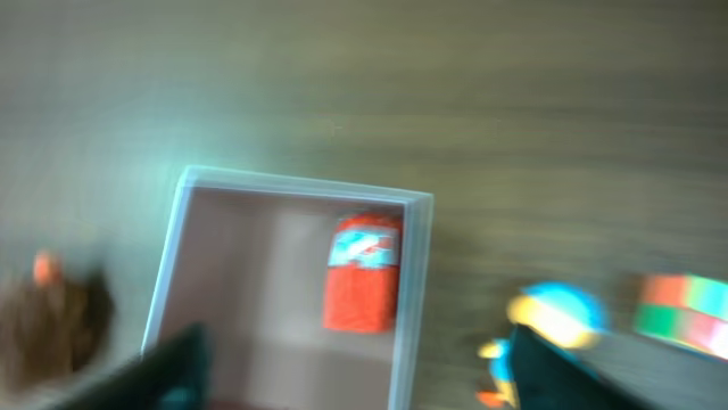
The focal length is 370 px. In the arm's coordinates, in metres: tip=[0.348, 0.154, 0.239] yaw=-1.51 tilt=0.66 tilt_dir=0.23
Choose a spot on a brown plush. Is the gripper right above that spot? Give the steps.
Brown plush: pixel (54, 324)
Where the gripper would land: (394, 305)
Gap right in the image ≈ -0.323 m
Gap up in the image ≈ -0.025 m
Image right, in the arm's axes = (cos(yaw), sin(yaw)) = (cos(-1.51), sin(-1.51)) = (0.061, -0.998)
Image up, in the arm's axes = (-sin(yaw), cos(yaw)) = (0.998, 0.061)
Move = gap right × image right + gap up × image up = -0.323 × (0.061, -0.998) + (-0.025) × (0.998, 0.061) = (-0.045, 0.321) m
New position = tip + move = (0.348, 0.154) + (-0.045, 0.321) = (0.303, 0.475) m
Distance to move = √((-0.045)² + 0.321²) = 0.324 m
Lined up (within 0.02 m)? 0.324 ≥ 0.02, so no
